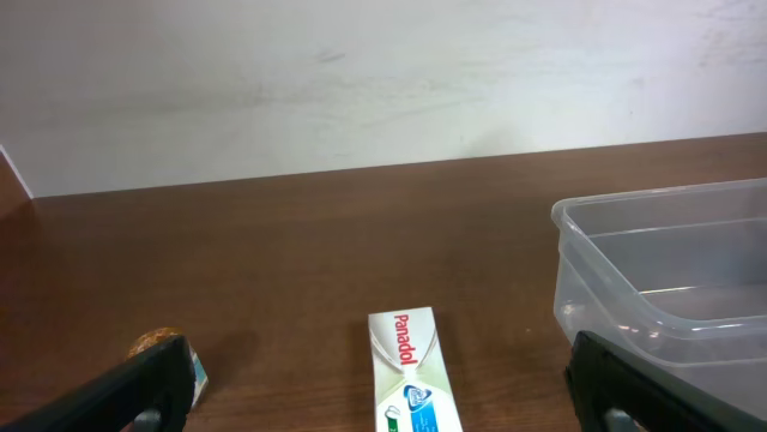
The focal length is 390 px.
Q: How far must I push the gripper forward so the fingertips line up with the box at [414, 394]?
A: 0.096 metres
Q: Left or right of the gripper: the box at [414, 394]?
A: Right
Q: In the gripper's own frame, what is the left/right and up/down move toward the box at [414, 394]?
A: 0.019 metres to the right, 0.131 metres down
